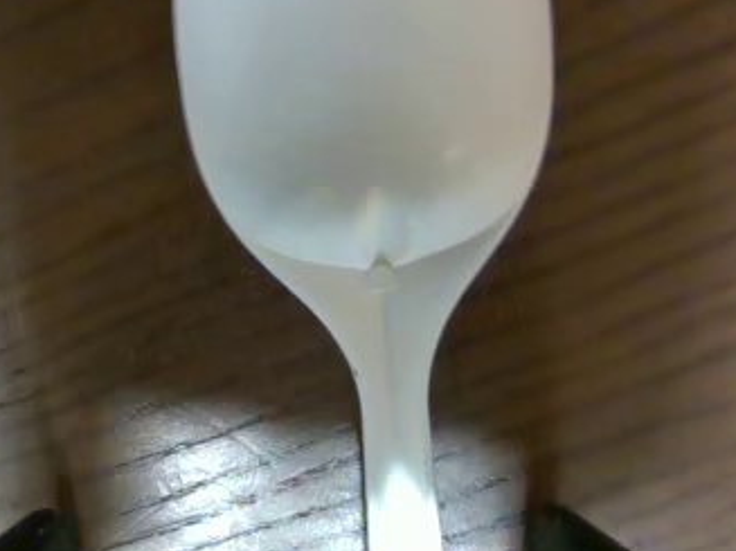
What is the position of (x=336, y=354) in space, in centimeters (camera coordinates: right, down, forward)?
(-0.4, 0.9, 8.6)

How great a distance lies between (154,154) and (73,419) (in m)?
0.03

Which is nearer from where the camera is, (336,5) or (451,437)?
(336,5)

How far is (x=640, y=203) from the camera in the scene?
83 mm

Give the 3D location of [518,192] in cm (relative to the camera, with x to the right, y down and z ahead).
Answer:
(1.6, -0.9, 7.9)

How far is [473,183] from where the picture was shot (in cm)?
7.8

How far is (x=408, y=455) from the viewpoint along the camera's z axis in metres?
0.09

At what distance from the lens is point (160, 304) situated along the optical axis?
82mm

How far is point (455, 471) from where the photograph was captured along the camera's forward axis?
9.2 centimetres

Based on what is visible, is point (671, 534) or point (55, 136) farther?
point (671, 534)

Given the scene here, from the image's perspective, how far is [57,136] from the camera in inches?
2.99

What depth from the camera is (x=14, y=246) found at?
79mm

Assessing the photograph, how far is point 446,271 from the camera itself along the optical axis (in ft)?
0.27

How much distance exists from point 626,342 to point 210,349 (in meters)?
0.05

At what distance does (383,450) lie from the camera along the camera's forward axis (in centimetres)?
8.9

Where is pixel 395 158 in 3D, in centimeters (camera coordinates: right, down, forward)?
(0.3, -1.2, 7.5)

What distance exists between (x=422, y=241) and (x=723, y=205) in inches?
1.31

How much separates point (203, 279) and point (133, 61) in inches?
0.97

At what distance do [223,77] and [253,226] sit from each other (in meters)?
0.01

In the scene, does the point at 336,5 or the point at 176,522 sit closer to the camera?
the point at 336,5

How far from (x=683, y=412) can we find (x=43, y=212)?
78 mm
